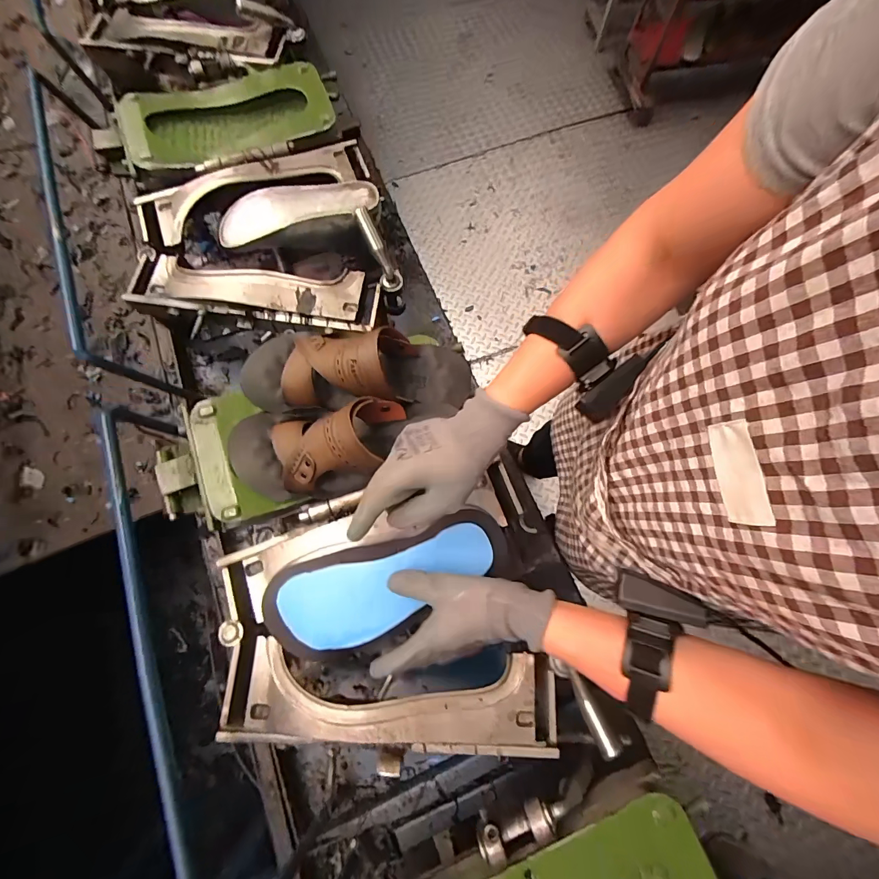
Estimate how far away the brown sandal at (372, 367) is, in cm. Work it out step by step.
Edges: (240, 372), (471, 372)
Physical span ≈ 28.8 cm
Span in the image = 471 - 240 = 231 px
Focal length ≈ 380 px
Distance = focal length * physical span / span in the image = 380 * 28.8 / 231 = 47.4 cm
